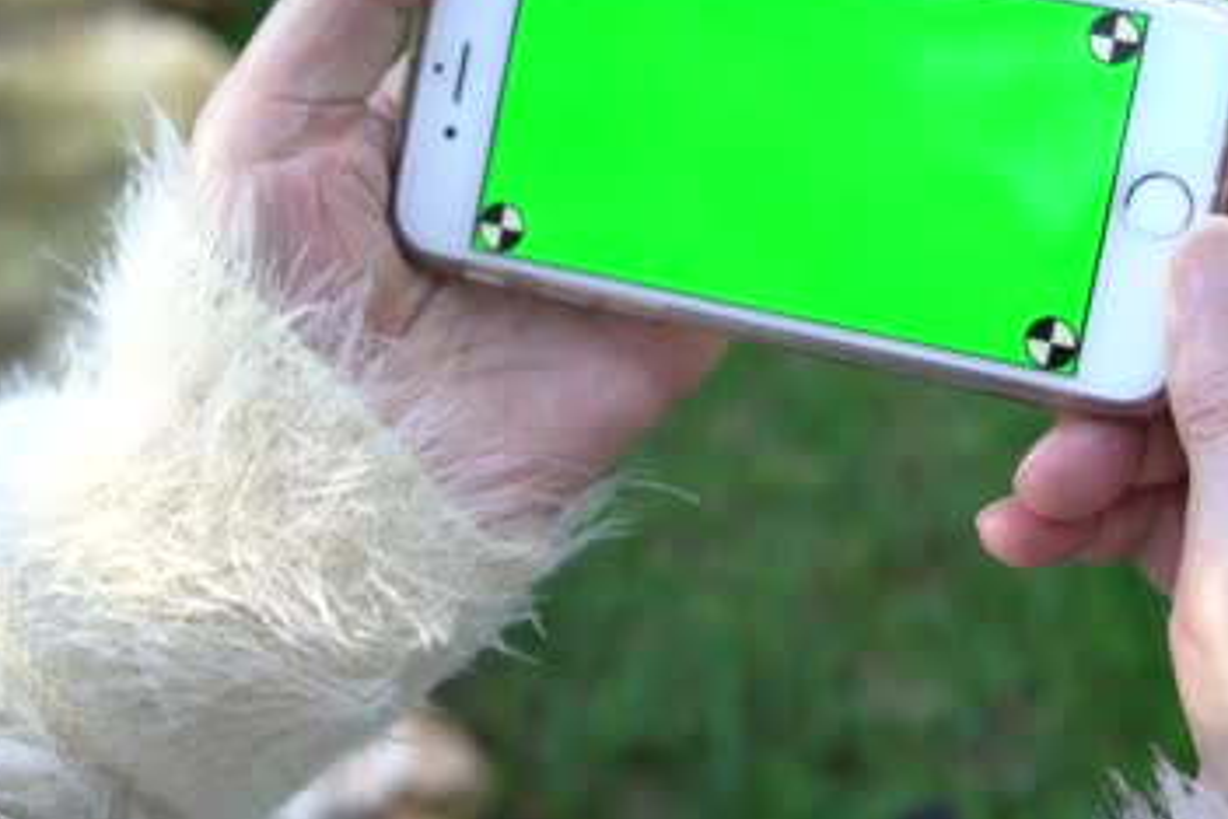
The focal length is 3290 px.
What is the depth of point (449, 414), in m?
0.55
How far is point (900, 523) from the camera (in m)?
0.82
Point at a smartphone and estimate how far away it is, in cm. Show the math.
Position in the image: (820, 134)
Edge pixels: (414, 71), (1219, 204)
Span in the image = √((1219 - 414)² + (204 - 71)²) = 816 px
Physical span ≈ 13.9 cm
Depth = focal length × physical span / span in the image = 3290 × 13.9 / 816 = 56.0 cm
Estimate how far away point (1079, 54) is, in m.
0.55
